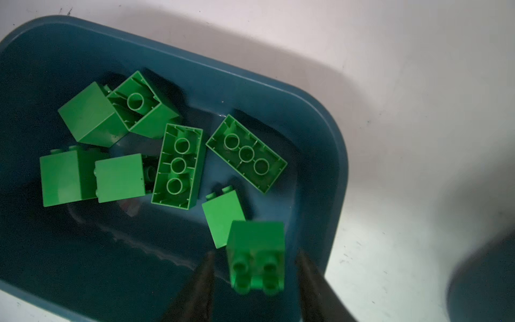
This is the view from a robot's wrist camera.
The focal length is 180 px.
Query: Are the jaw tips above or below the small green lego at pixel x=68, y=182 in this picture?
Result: below
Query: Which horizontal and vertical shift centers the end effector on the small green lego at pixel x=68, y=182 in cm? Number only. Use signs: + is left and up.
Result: 14.9, 0.6
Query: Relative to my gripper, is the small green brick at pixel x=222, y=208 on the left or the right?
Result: left
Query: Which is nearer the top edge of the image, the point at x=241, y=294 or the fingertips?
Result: the fingertips
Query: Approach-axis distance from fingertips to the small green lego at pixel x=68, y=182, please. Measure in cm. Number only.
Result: 6.1
